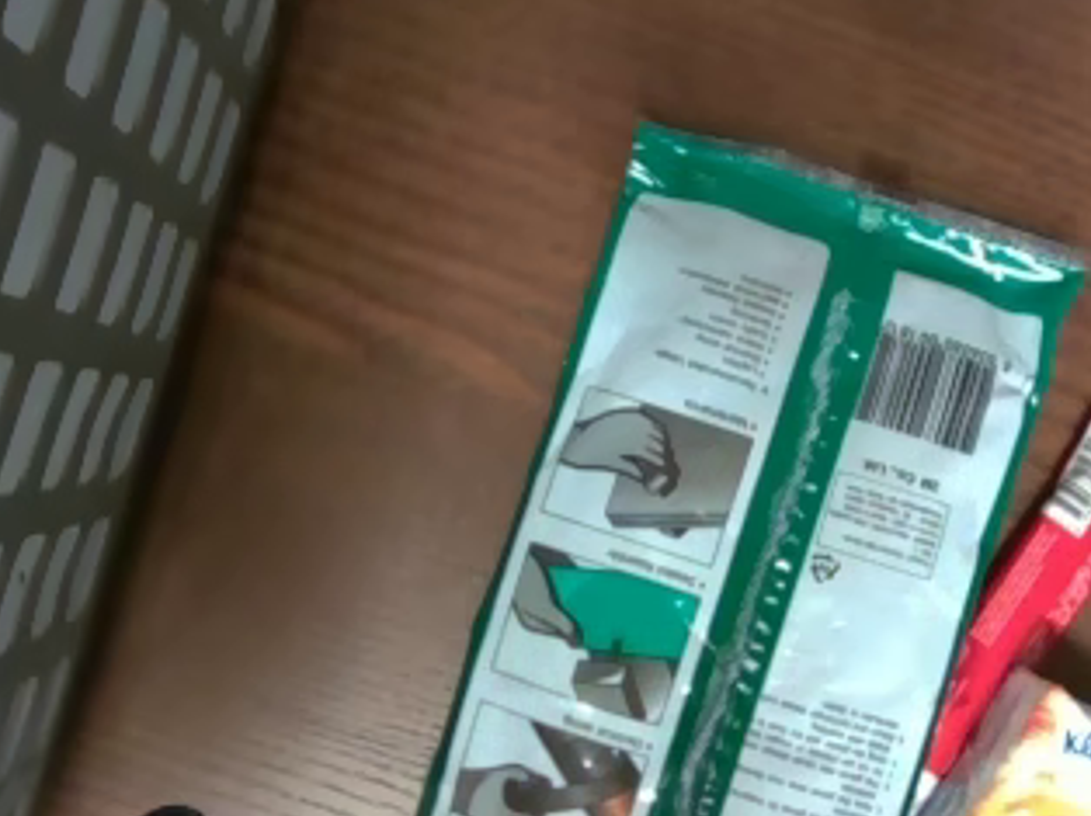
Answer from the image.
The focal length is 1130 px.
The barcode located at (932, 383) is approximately 3.6 cm in width.
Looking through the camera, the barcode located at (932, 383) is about 32.8 cm away.
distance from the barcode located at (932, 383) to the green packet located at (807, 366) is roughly 3.7 cm
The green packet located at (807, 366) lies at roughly 32.6 cm from the camera.
